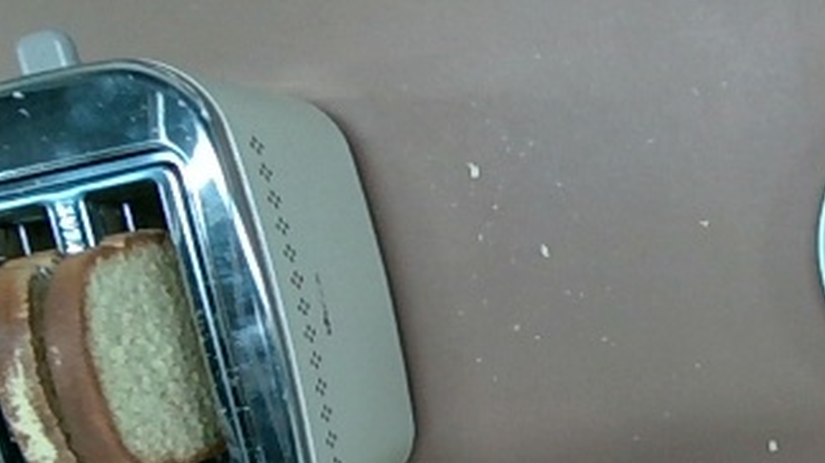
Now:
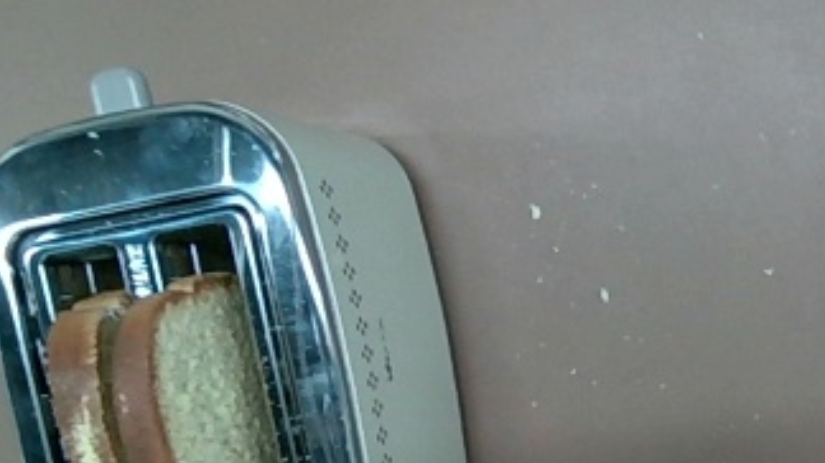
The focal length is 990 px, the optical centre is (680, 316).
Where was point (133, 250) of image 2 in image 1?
[64, 208]
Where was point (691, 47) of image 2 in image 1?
[622, 3]
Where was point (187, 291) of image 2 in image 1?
[118, 246]
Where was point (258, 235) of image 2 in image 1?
[188, 191]
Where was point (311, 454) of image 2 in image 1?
[250, 404]
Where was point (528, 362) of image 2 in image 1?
[471, 319]
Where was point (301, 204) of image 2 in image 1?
[230, 160]
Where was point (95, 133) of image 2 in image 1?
[20, 93]
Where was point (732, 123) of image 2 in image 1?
[664, 77]
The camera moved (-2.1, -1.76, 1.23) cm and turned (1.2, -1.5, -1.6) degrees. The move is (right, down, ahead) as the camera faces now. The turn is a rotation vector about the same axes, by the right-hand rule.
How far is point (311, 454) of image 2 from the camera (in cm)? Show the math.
In image 1: (250, 404)
Lens distortion: small
Corrected for the turn = (250, 404) rotated by (-1.2, 1.5, 1.6) degrees = (277, 412)
Shift in y = 412 - 454 = -42 px
Pixels from centre = 412 - 316 = 96 px
Depth = (focal length · move down - pixels from centre · move ahead) / shift = (990 · (-1.76) - 96 · 1.23) / (-42) = (-1742.4 - 118.08) / (-42) = -1860.48 / (-42) = 44.3 cm
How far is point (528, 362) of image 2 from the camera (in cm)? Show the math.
In image 1: (471, 319)
Lens distortion: small
Corrected for the turn = (471, 319) rotated by (-1.2, 1.5, 1.6) degrees = (498, 334)
Shift in x = 498 - 528 = -30 px
Pixels from centre = 498 - 680 = -182 px
Depth = (focal length · move right - pixels from centre · move ahead) / shift = (990 · (-2.1) - (-182) · 1.23) / (-30) = (-2079 - (-223.86)) / (-30) = -1855.14 / (-30) = 61.8 cm
